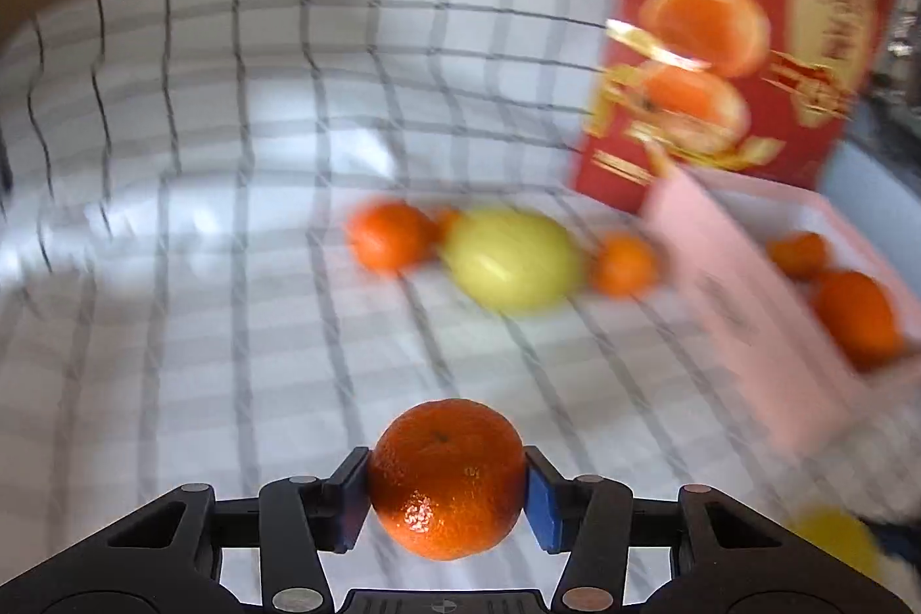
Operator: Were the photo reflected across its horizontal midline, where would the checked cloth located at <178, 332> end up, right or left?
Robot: left
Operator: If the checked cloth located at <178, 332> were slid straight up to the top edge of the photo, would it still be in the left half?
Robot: yes
